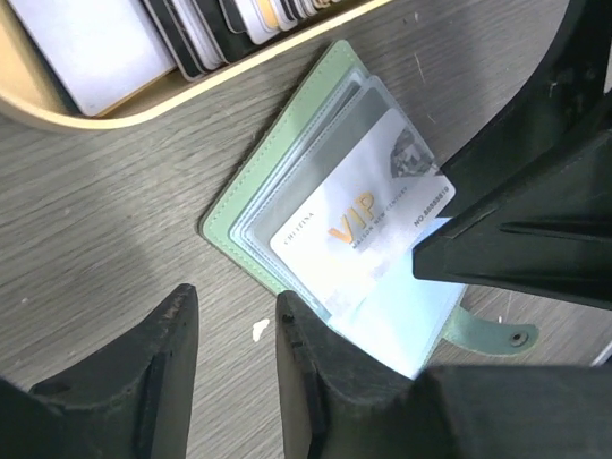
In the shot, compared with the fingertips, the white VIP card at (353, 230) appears higher.
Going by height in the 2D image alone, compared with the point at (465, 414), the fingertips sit higher.
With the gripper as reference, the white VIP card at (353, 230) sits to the right.
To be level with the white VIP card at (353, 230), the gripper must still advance 0.071 metres.
